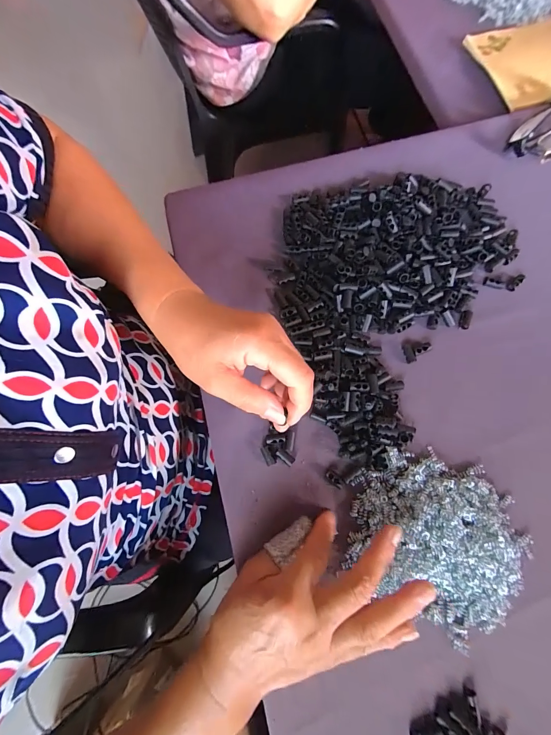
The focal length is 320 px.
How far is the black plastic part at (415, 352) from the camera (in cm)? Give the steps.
Edges: (401, 347), (431, 347)
Real span ≈ 3.0 cm
Apparent span = 431 - 401 = 30 px
Depth = focal length · real span / apparent span = 320 · 3.0 / 30 = 32.0 cm
